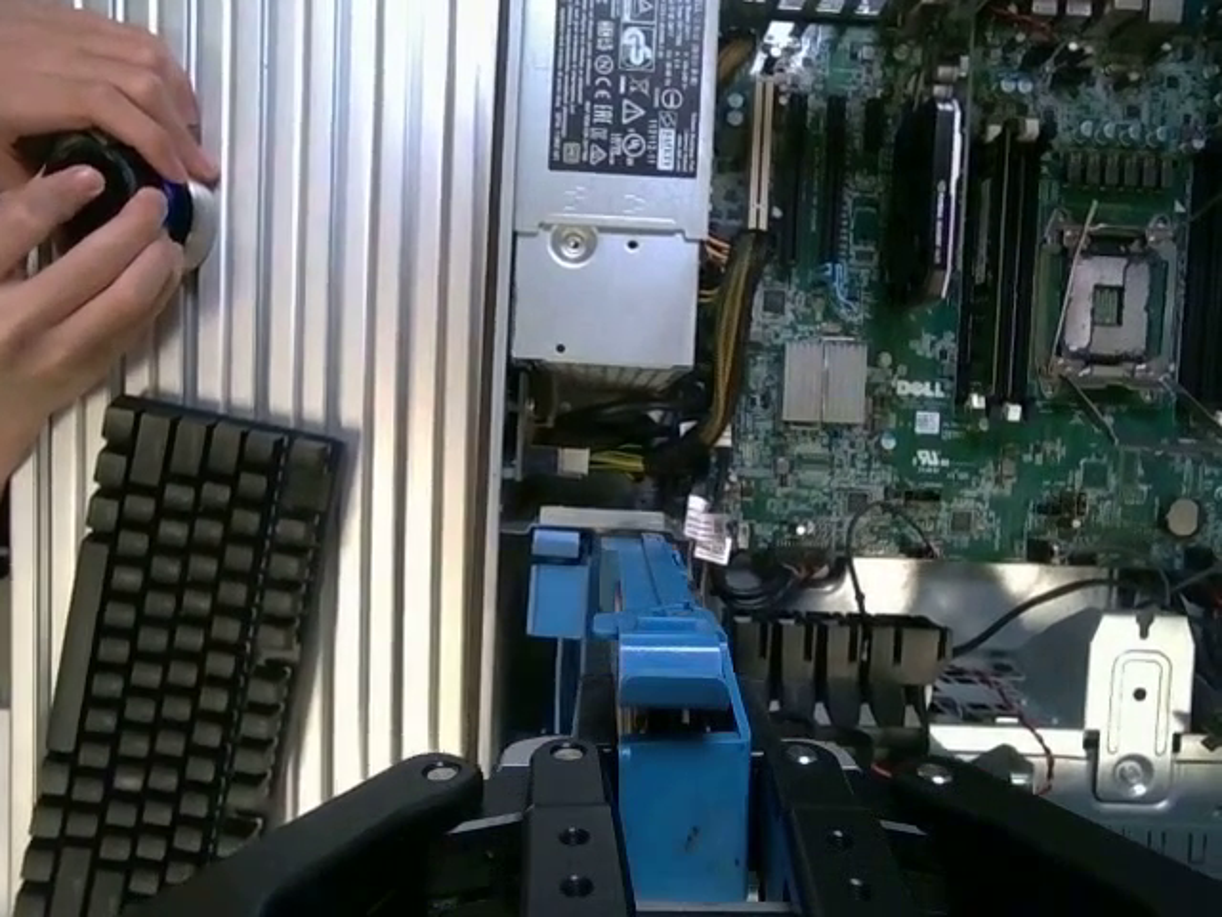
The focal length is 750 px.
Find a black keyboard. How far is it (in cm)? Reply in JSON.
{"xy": [170, 648], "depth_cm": 39.9}
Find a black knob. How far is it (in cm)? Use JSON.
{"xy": [115, 180], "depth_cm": 36.9}
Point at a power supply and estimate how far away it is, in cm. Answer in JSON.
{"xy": [619, 172], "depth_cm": 25.5}
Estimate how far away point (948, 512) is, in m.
0.41
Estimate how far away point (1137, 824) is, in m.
0.34
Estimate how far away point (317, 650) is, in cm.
43.2
